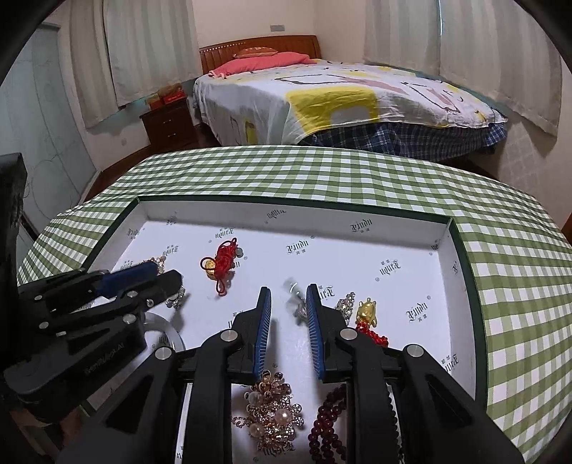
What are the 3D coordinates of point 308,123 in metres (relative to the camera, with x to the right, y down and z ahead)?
(0.036, -0.214, 0.365)

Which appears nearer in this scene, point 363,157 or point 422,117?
point 363,157

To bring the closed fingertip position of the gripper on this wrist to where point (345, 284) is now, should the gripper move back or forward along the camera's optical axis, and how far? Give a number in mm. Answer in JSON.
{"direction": "forward", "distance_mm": 26}

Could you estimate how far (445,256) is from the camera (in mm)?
147

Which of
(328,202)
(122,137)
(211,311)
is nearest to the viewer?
(211,311)

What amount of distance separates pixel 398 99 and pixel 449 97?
0.571 meters

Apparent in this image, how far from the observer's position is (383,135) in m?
0.439

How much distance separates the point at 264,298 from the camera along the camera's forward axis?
11.0 cm

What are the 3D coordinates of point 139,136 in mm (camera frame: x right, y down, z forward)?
(-1608, -1109, 1761)

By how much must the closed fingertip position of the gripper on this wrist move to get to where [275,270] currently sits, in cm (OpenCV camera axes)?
(-1.2, -1.2, 4.1)

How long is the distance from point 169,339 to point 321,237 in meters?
0.148

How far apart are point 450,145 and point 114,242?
3.276 feet

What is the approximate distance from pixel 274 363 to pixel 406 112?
2.006ft

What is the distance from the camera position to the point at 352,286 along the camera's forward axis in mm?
154

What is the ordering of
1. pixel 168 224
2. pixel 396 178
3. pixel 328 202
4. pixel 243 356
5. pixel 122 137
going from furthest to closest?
pixel 122 137
pixel 396 178
pixel 168 224
pixel 328 202
pixel 243 356

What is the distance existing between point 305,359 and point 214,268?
0.098 meters

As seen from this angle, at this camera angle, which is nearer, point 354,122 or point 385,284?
point 385,284

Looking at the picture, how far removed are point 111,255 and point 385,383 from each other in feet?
0.870

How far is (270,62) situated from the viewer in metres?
1.454

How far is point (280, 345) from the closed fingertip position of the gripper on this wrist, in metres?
0.033

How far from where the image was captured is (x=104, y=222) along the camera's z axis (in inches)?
10.10

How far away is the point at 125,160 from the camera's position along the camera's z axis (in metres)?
1.817

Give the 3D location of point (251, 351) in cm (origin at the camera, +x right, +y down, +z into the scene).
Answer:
(-1.4, 4.3, 7.5)

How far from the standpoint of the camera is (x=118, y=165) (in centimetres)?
179.4

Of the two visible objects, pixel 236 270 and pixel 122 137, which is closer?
pixel 236 270

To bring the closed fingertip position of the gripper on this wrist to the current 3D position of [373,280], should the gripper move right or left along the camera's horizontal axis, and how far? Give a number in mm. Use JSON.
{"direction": "right", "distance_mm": 62}

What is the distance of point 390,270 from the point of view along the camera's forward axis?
0.520ft
